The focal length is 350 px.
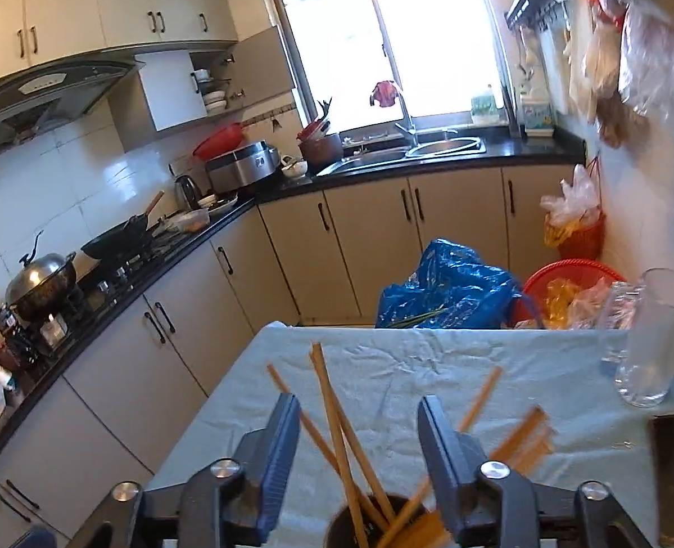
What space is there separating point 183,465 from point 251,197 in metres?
1.343

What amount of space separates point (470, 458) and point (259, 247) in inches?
62.19

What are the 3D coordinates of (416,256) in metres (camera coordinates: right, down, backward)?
(0.337, -0.076, -1.438)

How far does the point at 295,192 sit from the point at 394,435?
127.4 cm

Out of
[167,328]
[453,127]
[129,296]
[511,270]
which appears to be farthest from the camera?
[453,127]

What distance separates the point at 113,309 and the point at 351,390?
84.4cm

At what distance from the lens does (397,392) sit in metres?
0.422

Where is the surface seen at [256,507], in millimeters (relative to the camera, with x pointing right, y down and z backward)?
(-19, 52, -63)

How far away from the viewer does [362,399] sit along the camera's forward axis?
43.0 centimetres

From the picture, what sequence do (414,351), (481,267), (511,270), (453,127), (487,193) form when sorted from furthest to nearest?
(453,127), (511,270), (487,193), (481,267), (414,351)

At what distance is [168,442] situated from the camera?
3.308 feet

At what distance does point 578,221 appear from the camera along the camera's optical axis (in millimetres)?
872

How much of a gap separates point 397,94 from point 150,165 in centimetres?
129.3

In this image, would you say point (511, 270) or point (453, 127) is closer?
point (511, 270)

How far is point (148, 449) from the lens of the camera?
920 mm

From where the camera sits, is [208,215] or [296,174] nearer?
[208,215]

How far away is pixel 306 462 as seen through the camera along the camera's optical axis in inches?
14.25

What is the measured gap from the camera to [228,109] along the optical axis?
72.57 inches

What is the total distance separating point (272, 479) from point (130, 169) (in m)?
1.847

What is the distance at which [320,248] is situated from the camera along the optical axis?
1599 mm

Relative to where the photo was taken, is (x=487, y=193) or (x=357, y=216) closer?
(x=487, y=193)

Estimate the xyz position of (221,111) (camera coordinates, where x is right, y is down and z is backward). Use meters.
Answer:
(-0.678, -0.966, -1.789)

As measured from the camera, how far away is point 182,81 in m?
1.420
